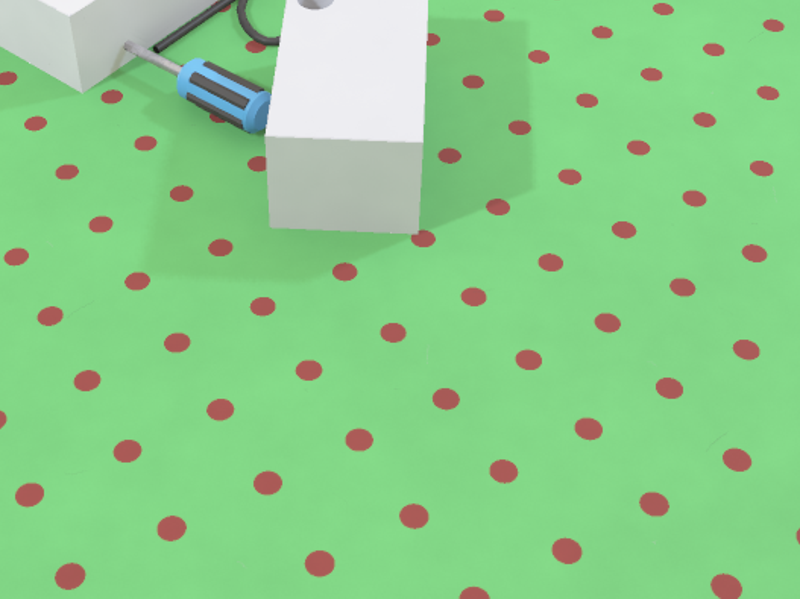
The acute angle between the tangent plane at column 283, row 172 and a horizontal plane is 90°.
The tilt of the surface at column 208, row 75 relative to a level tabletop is 9°.
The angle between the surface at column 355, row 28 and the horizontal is 0°.
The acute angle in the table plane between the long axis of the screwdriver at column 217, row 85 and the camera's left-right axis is 36°.
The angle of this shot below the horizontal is 48°.
